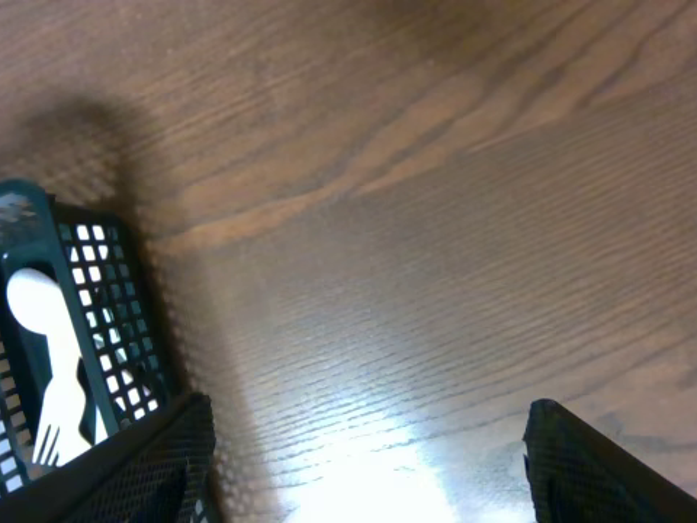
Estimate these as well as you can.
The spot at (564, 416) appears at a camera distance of 8.0 centimeters.
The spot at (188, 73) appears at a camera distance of 31.3 centimeters.
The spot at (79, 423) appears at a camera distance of 32.2 centimeters.
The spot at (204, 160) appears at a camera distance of 31.5 centimeters.
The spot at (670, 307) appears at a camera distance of 27.4 centimeters.
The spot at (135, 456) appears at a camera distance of 6.7 centimeters.
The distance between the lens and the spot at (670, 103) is 26.6 centimeters.
